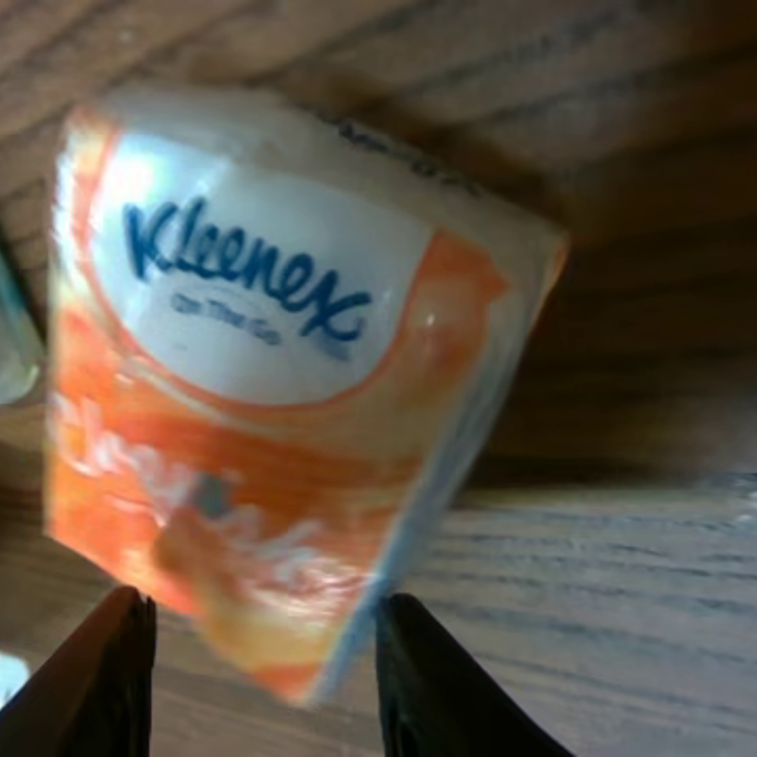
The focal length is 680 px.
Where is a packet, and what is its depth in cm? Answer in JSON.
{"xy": [299, 282], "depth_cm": 6.6}
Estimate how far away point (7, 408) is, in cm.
14.6
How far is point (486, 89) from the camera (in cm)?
7.6
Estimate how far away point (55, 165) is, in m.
0.109
